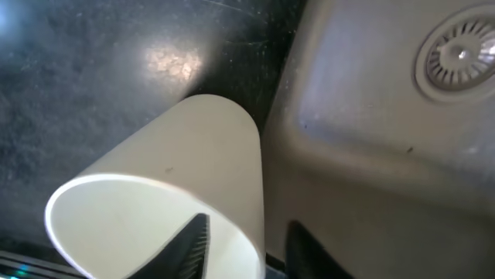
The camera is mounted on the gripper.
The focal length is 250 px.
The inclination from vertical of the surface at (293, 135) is 62 degrees.
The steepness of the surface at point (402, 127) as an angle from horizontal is 2 degrees.
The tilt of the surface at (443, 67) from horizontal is 5 degrees.
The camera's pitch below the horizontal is 58 degrees.
